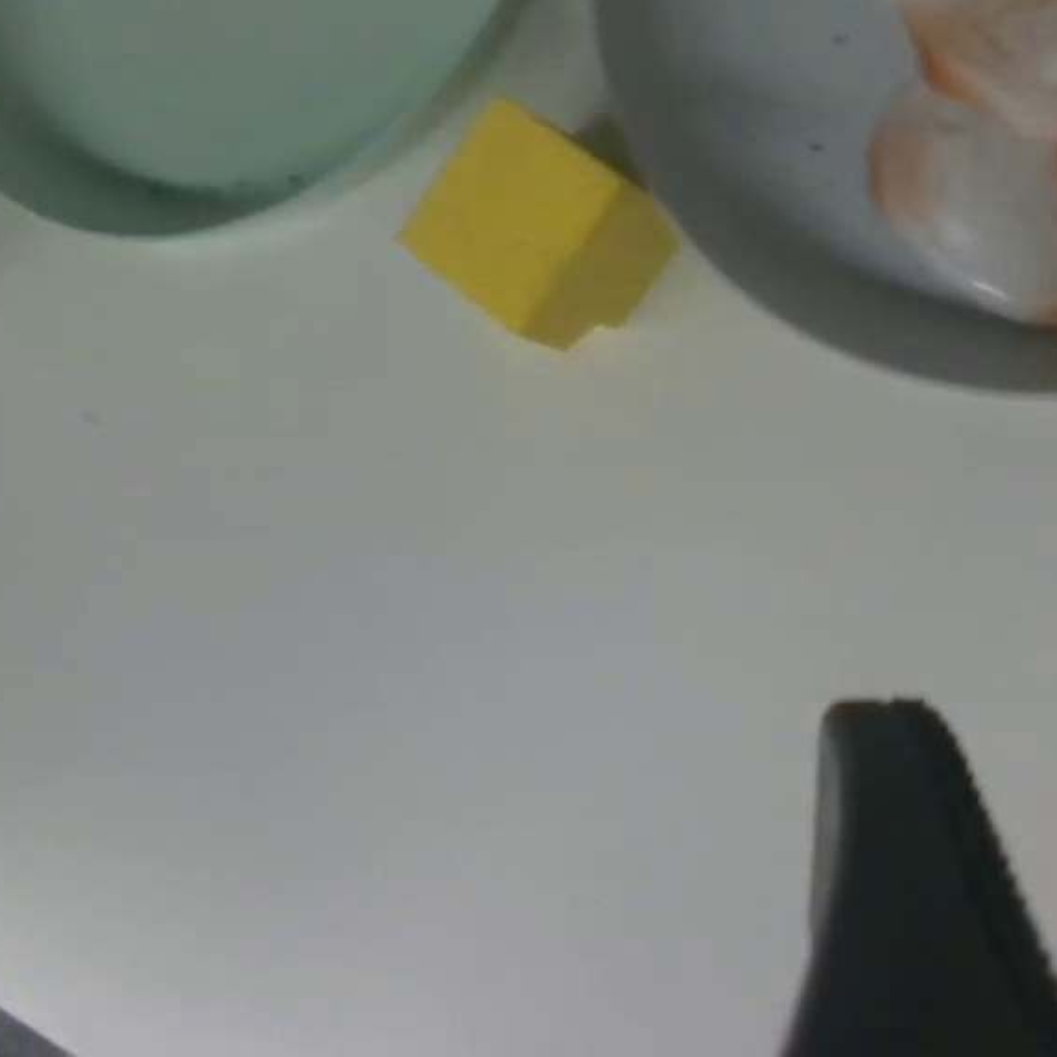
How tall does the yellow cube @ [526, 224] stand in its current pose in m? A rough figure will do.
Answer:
0.04 metres.
